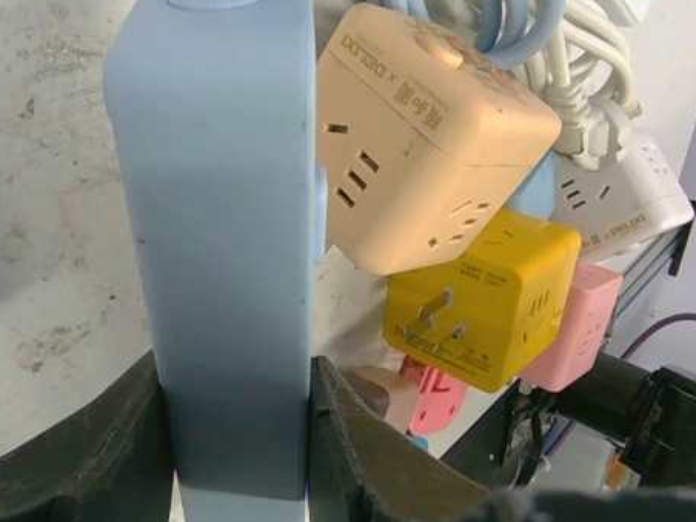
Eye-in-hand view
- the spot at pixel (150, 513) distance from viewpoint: 103 millimetres.
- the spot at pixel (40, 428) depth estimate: 177 millimetres.
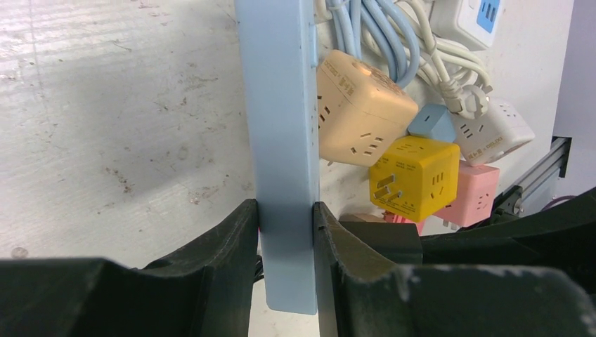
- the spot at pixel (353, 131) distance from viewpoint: 192 millimetres.
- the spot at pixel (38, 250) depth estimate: 166 millimetres.
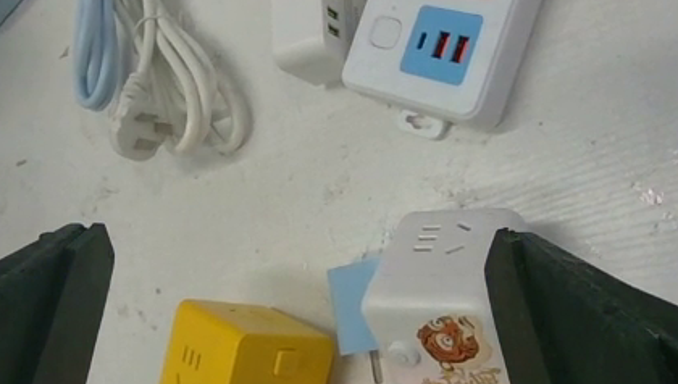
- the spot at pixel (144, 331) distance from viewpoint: 445 millimetres.
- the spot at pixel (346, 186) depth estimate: 380 millimetres.
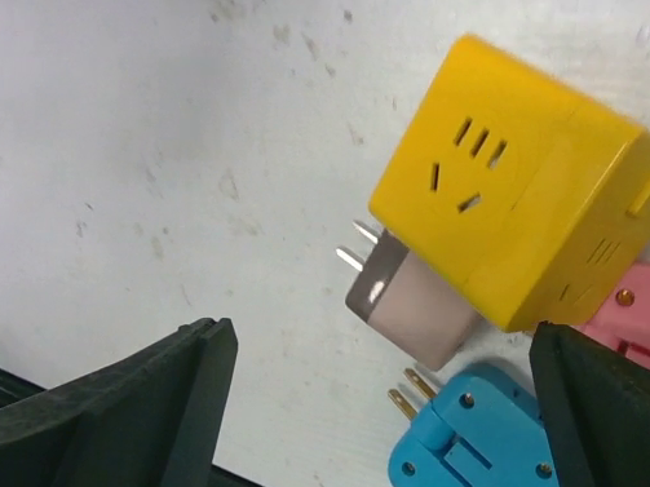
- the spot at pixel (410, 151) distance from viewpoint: 160 millimetres.
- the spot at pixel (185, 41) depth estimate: 281 millimetres.
